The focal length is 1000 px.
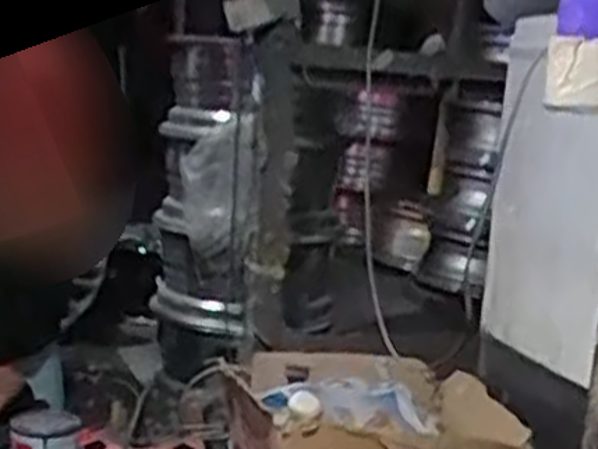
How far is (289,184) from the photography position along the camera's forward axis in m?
1.652

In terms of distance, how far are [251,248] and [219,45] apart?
0.335 meters

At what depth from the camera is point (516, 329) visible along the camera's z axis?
142.9 centimetres

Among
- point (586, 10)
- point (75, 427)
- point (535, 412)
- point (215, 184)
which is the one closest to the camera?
point (586, 10)

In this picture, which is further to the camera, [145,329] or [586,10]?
[145,329]

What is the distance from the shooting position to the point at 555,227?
1.418 metres

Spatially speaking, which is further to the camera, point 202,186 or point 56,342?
point 56,342

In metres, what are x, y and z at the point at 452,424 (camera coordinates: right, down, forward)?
(0.236, 0.308, 1.524)

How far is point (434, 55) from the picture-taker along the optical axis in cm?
163.3

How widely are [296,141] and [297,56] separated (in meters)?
0.140

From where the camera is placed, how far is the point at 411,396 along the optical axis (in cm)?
159.3

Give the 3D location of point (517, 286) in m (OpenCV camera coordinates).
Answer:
(0.315, 0.089, 1.439)

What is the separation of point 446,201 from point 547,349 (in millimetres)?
1167

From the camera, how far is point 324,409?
1499 mm

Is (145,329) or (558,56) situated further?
(145,329)

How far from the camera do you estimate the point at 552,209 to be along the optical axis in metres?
1.424

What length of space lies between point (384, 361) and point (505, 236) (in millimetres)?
371

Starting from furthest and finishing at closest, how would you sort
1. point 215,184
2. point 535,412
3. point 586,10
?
1. point 215,184
2. point 535,412
3. point 586,10

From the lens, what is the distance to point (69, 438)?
1.505 metres

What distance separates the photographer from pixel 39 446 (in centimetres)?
147.2

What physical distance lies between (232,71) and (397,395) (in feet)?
1.983

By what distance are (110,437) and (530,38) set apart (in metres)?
0.875

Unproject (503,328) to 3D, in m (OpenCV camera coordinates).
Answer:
(0.297, 0.150, 1.443)
